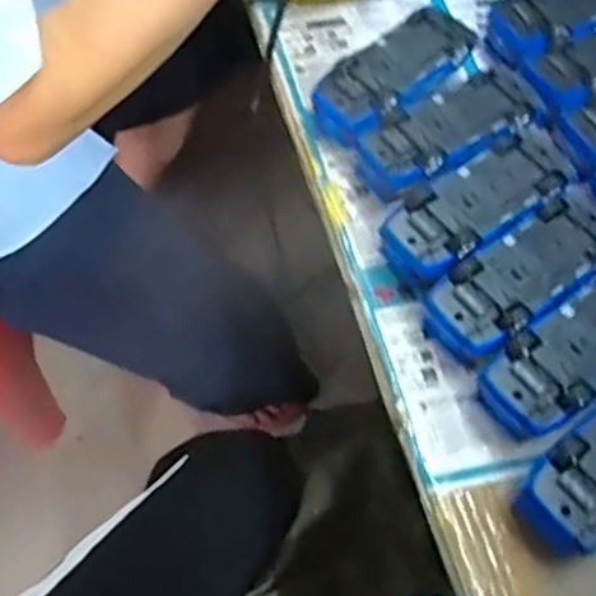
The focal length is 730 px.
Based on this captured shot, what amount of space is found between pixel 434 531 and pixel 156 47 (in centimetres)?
34.2

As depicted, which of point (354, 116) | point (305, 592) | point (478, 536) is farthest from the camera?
point (305, 592)

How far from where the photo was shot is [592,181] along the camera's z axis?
50.3cm

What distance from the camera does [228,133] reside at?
1084 millimetres

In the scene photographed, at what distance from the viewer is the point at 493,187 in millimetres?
488

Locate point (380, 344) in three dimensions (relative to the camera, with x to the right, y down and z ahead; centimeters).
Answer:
(5.0, 2.9, 47.1)

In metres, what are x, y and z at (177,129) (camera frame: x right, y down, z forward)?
(-0.170, -0.235, 1.014)

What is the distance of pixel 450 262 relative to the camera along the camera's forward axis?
1.509 ft

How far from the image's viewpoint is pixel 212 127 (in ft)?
3.57

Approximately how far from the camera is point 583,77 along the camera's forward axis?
54.7cm

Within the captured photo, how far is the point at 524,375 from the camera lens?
43.0 cm

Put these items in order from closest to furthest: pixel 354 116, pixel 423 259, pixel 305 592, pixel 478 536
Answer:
1. pixel 478 536
2. pixel 423 259
3. pixel 354 116
4. pixel 305 592

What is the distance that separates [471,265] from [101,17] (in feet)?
0.91

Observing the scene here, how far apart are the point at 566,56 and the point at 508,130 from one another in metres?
0.09

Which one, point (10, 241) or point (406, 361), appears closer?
point (406, 361)

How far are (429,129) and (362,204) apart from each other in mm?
66

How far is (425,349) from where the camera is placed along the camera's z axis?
47.2 centimetres

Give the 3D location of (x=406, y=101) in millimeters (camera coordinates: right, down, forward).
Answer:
(73, -136, 520)

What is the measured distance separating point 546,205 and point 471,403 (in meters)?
0.14

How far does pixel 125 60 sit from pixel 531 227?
0.908 ft

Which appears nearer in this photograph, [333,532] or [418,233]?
[418,233]

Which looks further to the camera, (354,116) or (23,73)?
(354,116)

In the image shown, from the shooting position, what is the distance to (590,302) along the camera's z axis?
0.45 m
